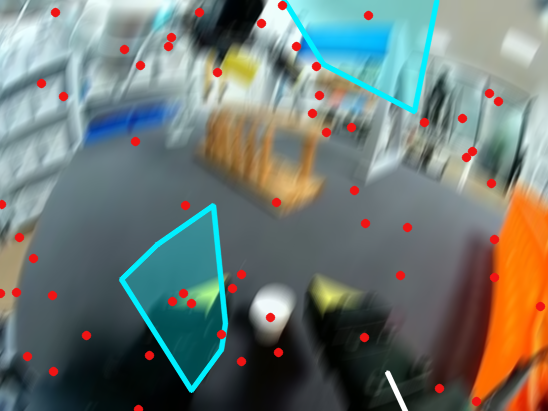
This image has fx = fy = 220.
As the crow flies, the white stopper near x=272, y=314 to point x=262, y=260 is seven centimetres.
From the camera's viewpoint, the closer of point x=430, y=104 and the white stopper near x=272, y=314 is the white stopper near x=272, y=314.
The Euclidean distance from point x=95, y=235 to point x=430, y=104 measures three hundred forty-six centimetres.
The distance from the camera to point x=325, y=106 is one hundred ninety-six centimetres.
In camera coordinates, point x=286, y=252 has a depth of eighteen centimetres.
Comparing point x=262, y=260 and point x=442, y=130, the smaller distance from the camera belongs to point x=262, y=260.
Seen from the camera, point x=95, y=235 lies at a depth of seventeen centimetres.
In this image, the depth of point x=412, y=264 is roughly sixteen centimetres.
